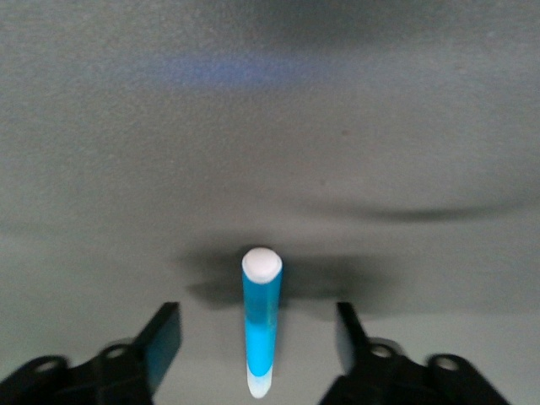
### How far from the camera would you say the marker near (261, 321) is? Use m.
0.138

### distance from the point at (504, 85) to the marker near (261, 321)? Use m.
0.116

### Would you say the point at (34, 384) or the point at (232, 386) is farther from the camera?
point at (232, 386)

### Which is the more faraway one, the point at (213, 45) or the point at (301, 282)?
point at (301, 282)

### Depth estimate for the point at (260, 85), please. Use m.
0.083

### Could you estimate how far the point at (504, 85) is from the camera? Use m.
0.077

### Depth of the point at (51, 20) from the viewer? Use m.
0.077

### Measure the straight-line distance from the point at (232, 386) to the point at (301, 282). Use m.
0.139

